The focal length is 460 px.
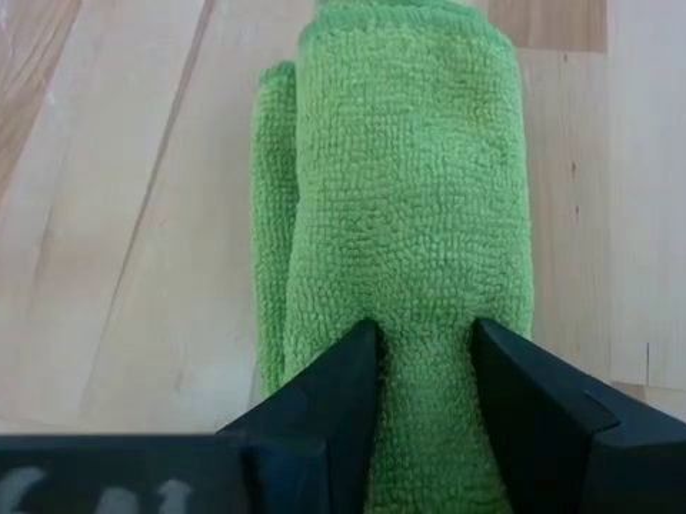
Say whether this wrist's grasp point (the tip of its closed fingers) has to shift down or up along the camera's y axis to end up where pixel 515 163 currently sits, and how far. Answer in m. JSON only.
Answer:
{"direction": "up", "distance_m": 0.043}

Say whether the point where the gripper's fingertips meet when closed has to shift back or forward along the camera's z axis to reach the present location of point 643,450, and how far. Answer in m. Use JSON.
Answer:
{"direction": "back", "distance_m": 0.063}

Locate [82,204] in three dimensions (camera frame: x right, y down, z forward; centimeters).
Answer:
(-7.1, -1.4, 13.2)

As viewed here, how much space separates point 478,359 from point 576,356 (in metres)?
0.028

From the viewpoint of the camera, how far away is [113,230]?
129 millimetres

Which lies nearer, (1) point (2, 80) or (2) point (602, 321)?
(2) point (602, 321)

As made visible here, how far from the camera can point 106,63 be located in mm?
144

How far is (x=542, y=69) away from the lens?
0.416 ft

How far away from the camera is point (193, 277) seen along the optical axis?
12.3 centimetres

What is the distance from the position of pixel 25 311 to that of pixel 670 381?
162mm

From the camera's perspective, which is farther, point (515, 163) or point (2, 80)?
point (2, 80)

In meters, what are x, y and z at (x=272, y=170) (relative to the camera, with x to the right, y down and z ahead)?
(-0.018, -0.023, 0.123)

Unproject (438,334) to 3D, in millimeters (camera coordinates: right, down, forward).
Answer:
(21, 17, 99)

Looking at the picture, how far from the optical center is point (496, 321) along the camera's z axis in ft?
0.336

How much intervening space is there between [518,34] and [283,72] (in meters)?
0.069

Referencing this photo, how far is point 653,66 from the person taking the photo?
123 millimetres

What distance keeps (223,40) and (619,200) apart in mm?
122

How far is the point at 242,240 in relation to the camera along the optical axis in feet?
0.408

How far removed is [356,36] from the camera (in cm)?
11.7

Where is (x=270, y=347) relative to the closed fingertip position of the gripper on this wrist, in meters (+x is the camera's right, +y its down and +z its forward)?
(-0.036, 0.002, 0.006)

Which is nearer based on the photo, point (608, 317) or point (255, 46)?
point (608, 317)

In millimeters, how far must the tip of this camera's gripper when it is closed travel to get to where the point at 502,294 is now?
22

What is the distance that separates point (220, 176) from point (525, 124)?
85 millimetres

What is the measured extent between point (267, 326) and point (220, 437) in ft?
0.264

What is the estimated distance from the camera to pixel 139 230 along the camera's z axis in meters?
0.128
